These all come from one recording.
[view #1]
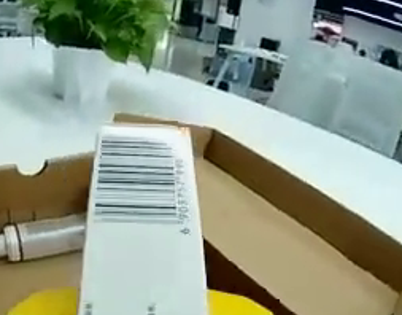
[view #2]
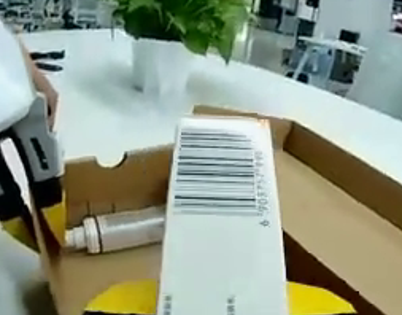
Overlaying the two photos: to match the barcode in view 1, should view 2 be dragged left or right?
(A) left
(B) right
(A)
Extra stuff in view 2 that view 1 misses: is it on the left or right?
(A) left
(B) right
(A)
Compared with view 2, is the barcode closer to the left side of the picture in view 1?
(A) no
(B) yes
(B)
